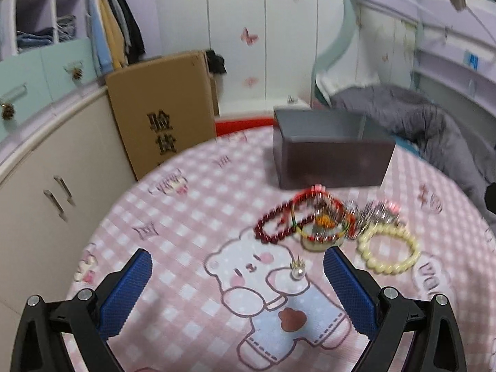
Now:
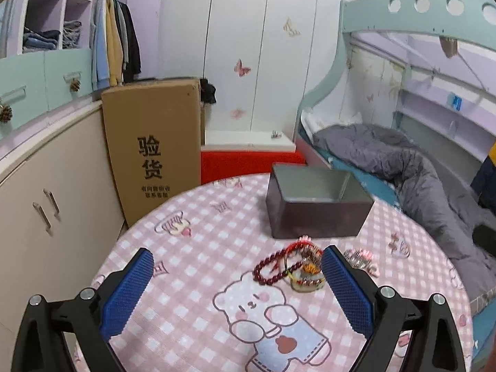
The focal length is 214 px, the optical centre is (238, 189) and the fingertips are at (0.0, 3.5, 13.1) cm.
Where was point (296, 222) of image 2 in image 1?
[305, 168]
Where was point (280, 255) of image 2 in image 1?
[288, 207]
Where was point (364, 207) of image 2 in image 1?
[384, 150]
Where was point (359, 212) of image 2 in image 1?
[379, 155]
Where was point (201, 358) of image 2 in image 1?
[185, 334]
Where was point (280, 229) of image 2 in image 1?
[287, 177]
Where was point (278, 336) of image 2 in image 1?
[282, 309]
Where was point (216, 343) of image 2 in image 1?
[204, 316]
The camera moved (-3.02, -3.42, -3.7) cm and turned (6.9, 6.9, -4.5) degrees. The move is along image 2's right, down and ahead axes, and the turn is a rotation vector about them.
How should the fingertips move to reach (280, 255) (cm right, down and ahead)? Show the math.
In image 1: (288, 207)
Lens distortion: too large to triangulate
Depth by eye ≈ 25.3 cm
Right of the camera ≈ 5.3 cm
Down from the camera ≈ 8.2 cm
Offset = (right, down, depth) - fingertips = (5.3, 8.2, 25.3) - (0.0, 3.5, 13.1) = (5.3, 4.7, 12.2) cm
Between the fingers? no
